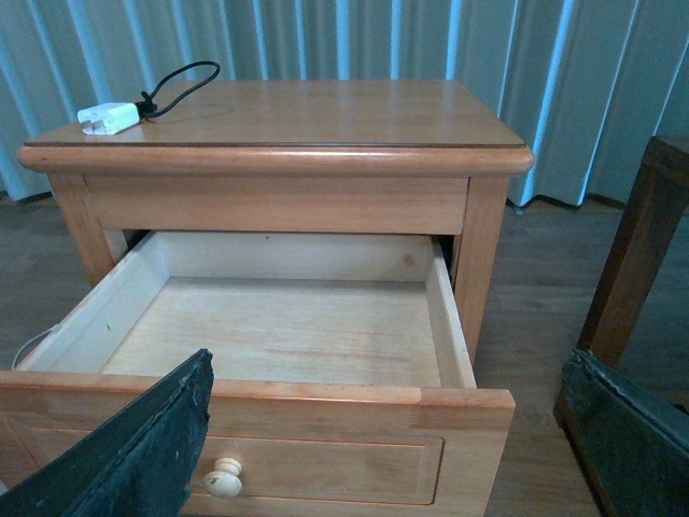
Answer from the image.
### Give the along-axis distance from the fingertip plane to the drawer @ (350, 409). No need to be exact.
0.11 metres

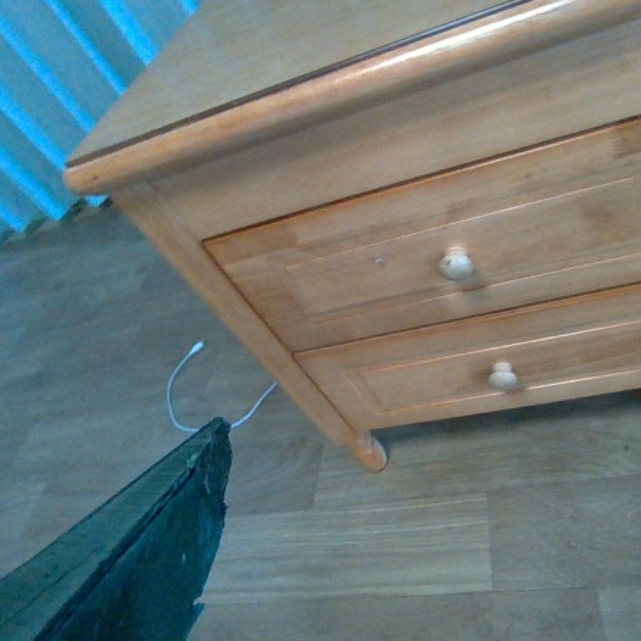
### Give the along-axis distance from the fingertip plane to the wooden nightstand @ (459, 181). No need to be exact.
0.31 metres

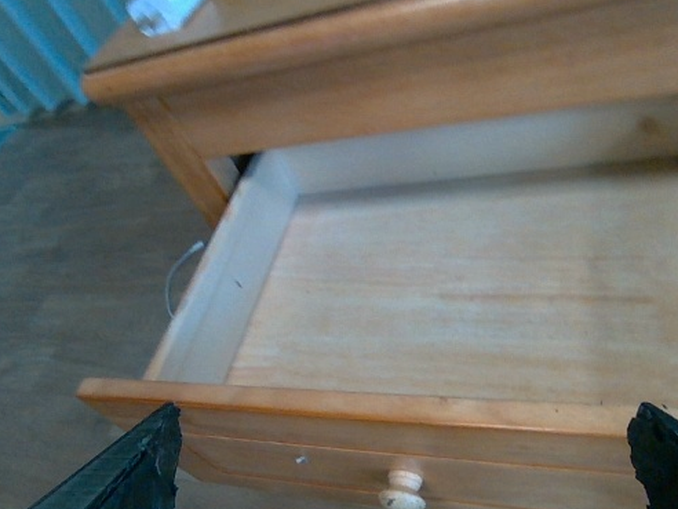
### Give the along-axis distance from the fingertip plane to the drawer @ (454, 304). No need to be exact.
0.28 metres

